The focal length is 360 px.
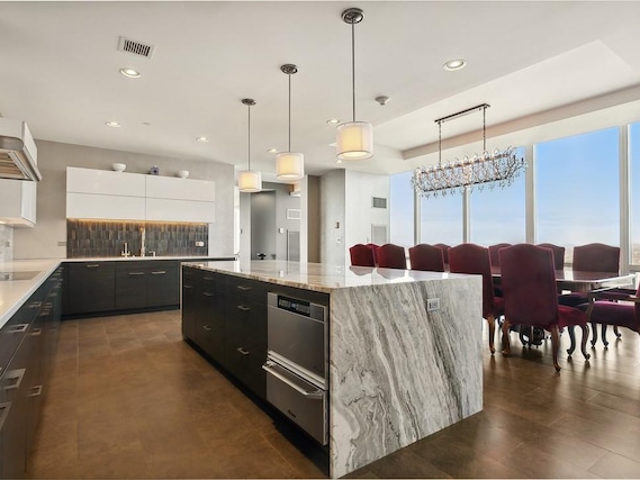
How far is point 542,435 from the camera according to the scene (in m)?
2.01

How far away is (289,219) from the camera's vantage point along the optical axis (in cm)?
979

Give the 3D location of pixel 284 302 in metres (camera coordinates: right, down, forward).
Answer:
(-0.20, 0.35, 2.02)

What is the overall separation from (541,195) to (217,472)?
620 centimetres

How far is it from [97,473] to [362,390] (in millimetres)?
1320

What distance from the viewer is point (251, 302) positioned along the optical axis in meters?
2.43

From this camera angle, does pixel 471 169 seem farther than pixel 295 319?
Yes

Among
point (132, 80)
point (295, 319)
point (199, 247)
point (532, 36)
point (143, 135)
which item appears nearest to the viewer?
point (295, 319)

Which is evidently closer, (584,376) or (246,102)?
(584,376)

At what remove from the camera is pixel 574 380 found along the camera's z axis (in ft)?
9.33

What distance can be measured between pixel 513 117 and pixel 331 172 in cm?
375

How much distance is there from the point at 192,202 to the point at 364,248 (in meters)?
3.17

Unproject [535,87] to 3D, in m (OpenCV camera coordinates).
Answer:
(2.48, -1.76, 4.16)

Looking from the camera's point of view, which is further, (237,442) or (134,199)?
(134,199)

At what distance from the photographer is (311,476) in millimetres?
1672

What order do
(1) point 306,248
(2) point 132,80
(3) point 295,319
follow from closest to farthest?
(3) point 295,319 < (2) point 132,80 < (1) point 306,248

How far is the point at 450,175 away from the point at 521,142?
1.39m

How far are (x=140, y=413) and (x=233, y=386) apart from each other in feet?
2.18

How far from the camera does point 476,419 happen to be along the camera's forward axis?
2.20 m

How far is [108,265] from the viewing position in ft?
17.1

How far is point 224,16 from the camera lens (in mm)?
2421

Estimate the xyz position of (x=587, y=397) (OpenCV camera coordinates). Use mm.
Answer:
(1862, 1096, 2523)

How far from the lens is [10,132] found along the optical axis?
8.80 ft
